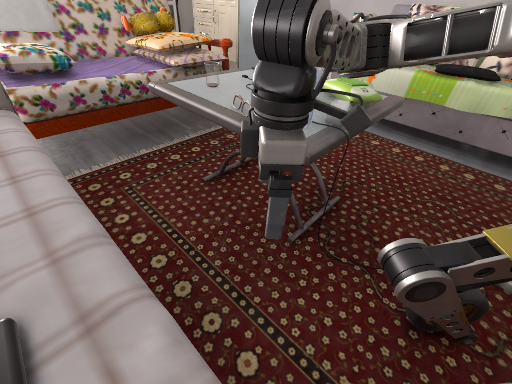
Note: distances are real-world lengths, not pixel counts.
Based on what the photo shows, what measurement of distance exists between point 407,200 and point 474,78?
3.347 ft

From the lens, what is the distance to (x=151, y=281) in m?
0.84

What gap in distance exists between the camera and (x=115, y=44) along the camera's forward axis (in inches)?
65.20

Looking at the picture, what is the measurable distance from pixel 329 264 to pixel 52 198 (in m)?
0.87

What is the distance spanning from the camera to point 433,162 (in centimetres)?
164.3

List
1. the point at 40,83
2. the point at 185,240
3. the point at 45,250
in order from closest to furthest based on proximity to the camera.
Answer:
1. the point at 45,250
2. the point at 185,240
3. the point at 40,83

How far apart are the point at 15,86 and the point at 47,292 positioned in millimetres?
1253

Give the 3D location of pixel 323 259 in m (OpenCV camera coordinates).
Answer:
(0.266, 0.266, 0.956)

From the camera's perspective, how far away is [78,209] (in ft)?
1.48

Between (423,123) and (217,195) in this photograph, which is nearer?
(217,195)

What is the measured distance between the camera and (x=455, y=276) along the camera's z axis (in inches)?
17.78

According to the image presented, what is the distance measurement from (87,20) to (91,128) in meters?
0.68

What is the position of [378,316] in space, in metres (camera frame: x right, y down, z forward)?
(0.399, 0.406, 0.790)

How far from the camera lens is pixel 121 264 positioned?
0.37m

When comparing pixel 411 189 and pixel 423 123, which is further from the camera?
pixel 423 123

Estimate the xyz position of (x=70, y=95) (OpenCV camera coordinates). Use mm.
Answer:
(-899, -468, 1174)

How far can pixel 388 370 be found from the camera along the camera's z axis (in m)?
0.67

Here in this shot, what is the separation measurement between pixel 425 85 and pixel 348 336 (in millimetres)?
1756

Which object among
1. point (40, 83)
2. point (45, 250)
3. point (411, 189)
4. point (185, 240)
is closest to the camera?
point (45, 250)

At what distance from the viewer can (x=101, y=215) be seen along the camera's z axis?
1.07 meters

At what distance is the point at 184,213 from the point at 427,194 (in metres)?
1.30

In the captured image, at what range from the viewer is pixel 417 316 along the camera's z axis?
2.285ft

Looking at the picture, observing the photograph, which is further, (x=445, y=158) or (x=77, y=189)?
(x=445, y=158)
